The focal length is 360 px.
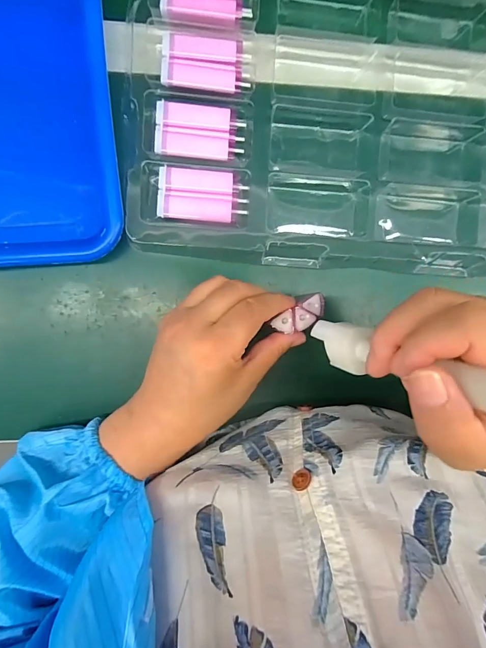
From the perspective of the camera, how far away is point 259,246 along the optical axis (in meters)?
0.283

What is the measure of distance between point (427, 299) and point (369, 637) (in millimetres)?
149

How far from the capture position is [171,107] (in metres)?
0.279

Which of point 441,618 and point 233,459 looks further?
point 233,459

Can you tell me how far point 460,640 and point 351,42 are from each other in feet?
1.295

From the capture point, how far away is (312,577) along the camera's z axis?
180 mm

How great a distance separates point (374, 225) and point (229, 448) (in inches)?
8.81

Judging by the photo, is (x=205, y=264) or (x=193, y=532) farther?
(x=205, y=264)

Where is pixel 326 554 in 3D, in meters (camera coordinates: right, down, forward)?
(0.042, 0.115, 0.185)

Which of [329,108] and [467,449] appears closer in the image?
[467,449]

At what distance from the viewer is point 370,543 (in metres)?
0.185

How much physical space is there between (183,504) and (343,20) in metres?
0.400

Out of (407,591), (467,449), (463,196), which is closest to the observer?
(467,449)

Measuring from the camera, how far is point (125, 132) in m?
0.288

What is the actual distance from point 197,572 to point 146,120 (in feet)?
0.973

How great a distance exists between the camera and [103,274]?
29.9 centimetres

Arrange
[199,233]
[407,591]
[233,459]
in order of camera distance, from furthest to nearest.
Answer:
1. [199,233]
2. [233,459]
3. [407,591]

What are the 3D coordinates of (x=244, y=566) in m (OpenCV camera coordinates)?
(0.001, 0.123, 0.188)

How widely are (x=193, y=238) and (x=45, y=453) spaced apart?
0.635ft

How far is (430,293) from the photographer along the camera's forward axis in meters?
0.171

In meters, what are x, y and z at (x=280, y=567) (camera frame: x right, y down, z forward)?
(0.019, 0.122, 0.186)

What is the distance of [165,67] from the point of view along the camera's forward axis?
0.905 feet

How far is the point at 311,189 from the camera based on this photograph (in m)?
0.316
